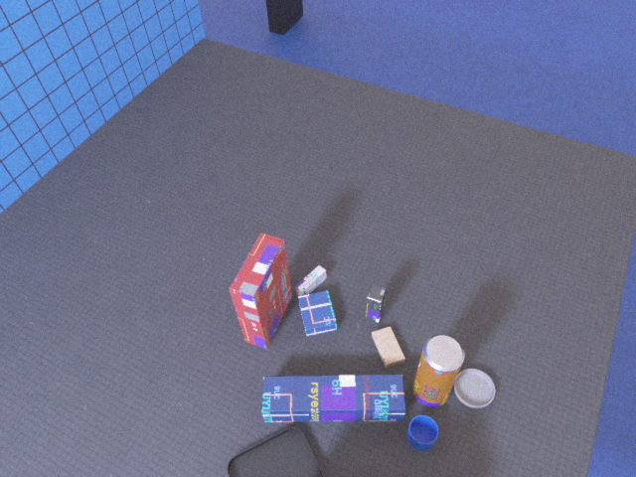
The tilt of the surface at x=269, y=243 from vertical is 90°.
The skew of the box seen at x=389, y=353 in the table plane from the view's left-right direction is 72°.
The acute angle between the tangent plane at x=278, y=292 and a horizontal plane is 90°.
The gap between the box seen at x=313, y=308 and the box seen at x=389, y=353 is 6 cm.
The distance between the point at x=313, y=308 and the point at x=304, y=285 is 5 cm.
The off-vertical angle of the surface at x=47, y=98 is 0°.
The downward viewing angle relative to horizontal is 52°.
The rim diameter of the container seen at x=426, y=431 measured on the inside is 4 cm.
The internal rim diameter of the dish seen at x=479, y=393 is 6 cm.
